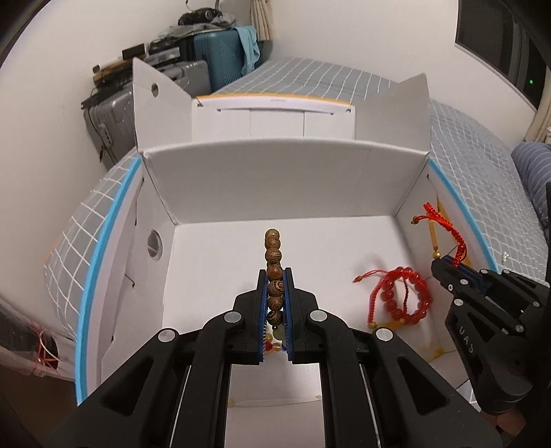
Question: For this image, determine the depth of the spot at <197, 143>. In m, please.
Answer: About 0.178 m

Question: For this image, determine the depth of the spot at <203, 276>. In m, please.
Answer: About 0.228 m

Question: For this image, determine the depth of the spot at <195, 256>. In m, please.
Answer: About 0.242 m

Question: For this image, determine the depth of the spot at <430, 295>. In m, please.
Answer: About 0.203 m

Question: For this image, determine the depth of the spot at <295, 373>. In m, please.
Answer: About 0.170 m

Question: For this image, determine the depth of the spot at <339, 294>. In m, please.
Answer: About 0.220 m

